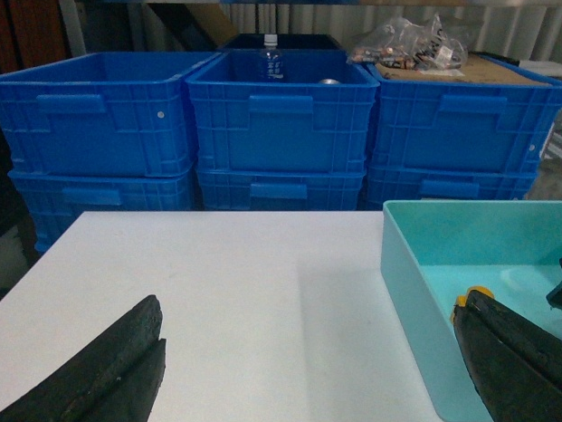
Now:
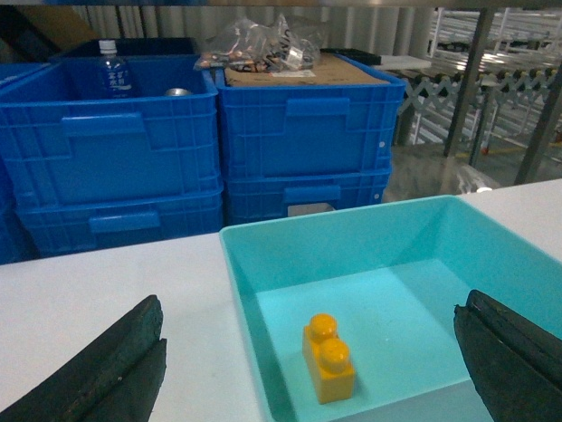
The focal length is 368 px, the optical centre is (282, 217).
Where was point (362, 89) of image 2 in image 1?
[522, 89]
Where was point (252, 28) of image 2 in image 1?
[407, 27]
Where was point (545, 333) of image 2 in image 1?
on the gripper
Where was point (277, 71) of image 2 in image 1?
[424, 69]
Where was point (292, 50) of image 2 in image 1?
[443, 49]
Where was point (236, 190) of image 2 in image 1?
[375, 176]
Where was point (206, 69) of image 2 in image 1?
[358, 63]
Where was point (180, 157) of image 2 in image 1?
[336, 139]
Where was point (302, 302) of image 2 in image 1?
[446, 281]
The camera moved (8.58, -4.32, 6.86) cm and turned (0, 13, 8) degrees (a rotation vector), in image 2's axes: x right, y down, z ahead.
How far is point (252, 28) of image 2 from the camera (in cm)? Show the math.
Same point in image 1: (407, 27)
Lens distortion: small
Corrected for the turn = (407, 27) rotated by (0, -13, -8) degrees = (293, 26)
Disparity in x = 293 - 252 = 41 px
Pixels from centre = 293 - 282 = 11 px
Depth = (focal length * move right - pixels from centre * move ahead) / disparity = (368 * 8.58 - 11 * 6.86) / 41 = (3157.44 - 75.46) / 41 = 3081.98 / 41 = 75.2 cm
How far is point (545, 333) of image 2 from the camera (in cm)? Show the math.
Same point in image 1: it moves with the camera, so can't triangulate
Depth: about 8.1 cm
